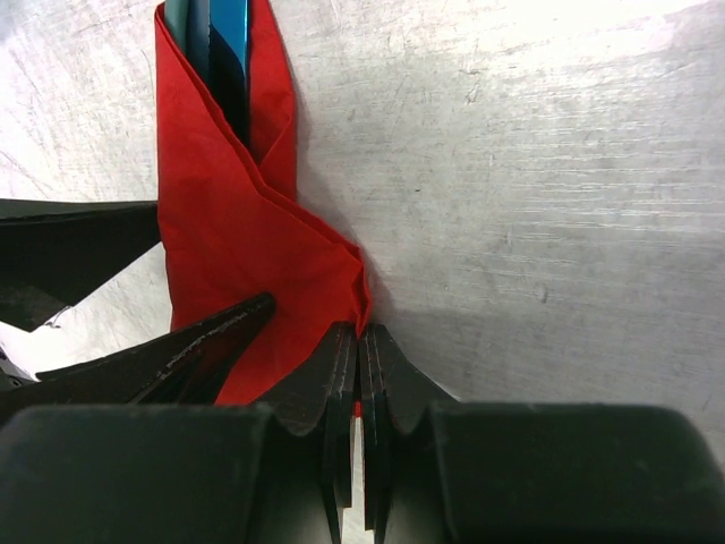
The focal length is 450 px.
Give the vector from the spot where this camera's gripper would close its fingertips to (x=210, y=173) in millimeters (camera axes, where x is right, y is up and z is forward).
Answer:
(-50, 53, 7)

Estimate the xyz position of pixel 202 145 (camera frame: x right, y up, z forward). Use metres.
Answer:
(-0.054, 0.043, 0.153)

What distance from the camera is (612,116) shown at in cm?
9.0

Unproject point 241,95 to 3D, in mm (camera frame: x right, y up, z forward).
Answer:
(-39, 57, 146)

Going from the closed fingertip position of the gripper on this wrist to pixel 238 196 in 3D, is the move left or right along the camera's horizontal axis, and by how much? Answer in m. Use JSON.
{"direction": "left", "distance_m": 0.039}

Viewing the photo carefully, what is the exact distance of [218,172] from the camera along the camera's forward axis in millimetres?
154

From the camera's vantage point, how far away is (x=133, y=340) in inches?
11.47

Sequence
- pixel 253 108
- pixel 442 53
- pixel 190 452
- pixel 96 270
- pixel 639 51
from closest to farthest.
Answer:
pixel 190 452
pixel 639 51
pixel 442 53
pixel 253 108
pixel 96 270

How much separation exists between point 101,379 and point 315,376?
6.3 cm

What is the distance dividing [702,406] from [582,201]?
0.173 feet

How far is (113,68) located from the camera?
19.4 cm

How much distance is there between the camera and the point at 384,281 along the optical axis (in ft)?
0.47

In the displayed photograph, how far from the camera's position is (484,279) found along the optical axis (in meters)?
0.12

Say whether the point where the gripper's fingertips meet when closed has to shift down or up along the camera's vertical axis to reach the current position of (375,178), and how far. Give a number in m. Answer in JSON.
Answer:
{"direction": "up", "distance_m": 0.046}

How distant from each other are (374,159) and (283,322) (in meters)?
0.08

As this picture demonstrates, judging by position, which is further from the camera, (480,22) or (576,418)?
(480,22)

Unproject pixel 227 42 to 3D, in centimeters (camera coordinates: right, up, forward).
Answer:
(-4.3, 7.3, 14.2)

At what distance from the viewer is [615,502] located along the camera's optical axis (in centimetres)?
2.9

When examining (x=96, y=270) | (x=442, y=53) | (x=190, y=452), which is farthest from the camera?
(x=96, y=270)

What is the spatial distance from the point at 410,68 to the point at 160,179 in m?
0.11

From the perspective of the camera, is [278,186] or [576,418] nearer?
[576,418]

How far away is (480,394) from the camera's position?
5.28 inches

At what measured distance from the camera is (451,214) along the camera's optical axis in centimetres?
11.9

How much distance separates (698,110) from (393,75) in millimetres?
67

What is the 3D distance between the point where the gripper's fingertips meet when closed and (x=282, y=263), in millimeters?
33

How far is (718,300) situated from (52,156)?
325 millimetres

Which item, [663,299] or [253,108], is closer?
[663,299]
